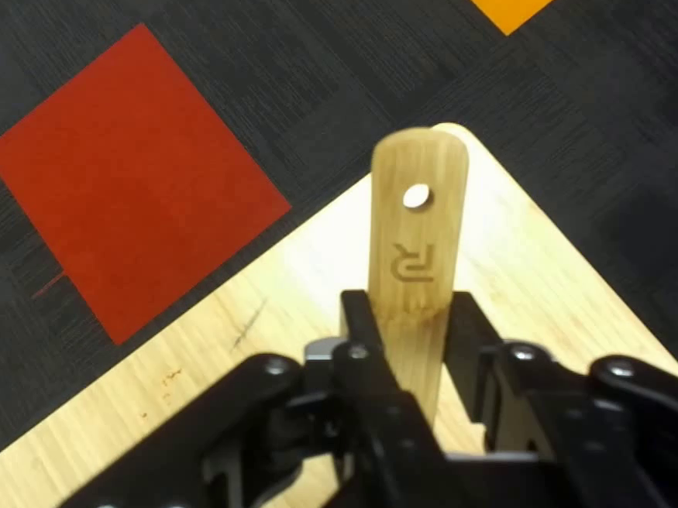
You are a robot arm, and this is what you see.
Prompt: Is pixel (203, 14) more remote from the camera than the spatula handle at (415, 231)?
Response: Yes.

Prompt: Is pixel (49, 99) more remote from the camera than pixel (501, 378)?
Response: Yes.

Prompt: Is pixel (255, 156) more remote from the camera than pixel (480, 406)?
Response: Yes.

Prompt: Please determine how far apart pixel (203, 14) and the spatula handle at (415, 231) are. Use m. Answer in a sentence.
Response: Measured in 3D, the distance from pixel (203, 14) to the spatula handle at (415, 231) is 1.416 meters.

Prompt: What is the true 3D distance from pixel (286, 414) to pixel (414, 418) (m)? Answer in a sentence.
Response: Going straight from pixel (286, 414) to pixel (414, 418) covers 0.030 meters.

